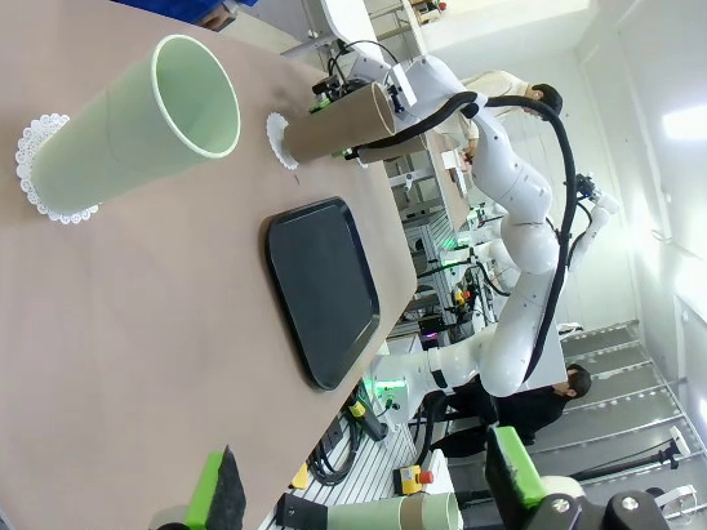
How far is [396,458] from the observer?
1.254 meters

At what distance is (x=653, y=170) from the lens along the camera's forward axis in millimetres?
3513

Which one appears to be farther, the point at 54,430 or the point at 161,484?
the point at 161,484

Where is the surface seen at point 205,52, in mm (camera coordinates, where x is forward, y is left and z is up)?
(284, 100, 144)

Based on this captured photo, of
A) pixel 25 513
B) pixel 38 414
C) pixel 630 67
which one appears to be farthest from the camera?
pixel 630 67

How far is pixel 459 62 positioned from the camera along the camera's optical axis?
4283mm

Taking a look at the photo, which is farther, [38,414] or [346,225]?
[346,225]

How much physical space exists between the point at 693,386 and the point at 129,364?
14.818 ft

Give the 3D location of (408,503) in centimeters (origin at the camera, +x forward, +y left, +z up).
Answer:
(77.6, -9.9, -43.6)

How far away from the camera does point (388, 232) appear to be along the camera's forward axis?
1187 mm

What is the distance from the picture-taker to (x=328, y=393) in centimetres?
68.5

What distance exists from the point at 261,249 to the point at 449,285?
6.690ft

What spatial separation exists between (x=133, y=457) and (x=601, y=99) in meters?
5.260

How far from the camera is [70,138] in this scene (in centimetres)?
27.1

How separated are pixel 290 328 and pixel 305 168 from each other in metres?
0.299

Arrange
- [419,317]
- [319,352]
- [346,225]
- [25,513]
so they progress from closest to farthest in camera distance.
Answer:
[25,513]
[319,352]
[346,225]
[419,317]

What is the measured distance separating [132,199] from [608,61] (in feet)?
16.049

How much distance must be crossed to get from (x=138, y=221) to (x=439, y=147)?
94.27 inches

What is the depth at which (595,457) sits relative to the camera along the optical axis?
3132 millimetres

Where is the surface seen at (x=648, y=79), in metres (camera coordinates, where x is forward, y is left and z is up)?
(3.233, -2.508, 1.614)

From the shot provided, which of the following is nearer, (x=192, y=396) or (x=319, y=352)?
(x=192, y=396)

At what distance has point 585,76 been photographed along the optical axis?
4323mm

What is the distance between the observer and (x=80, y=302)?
326 millimetres
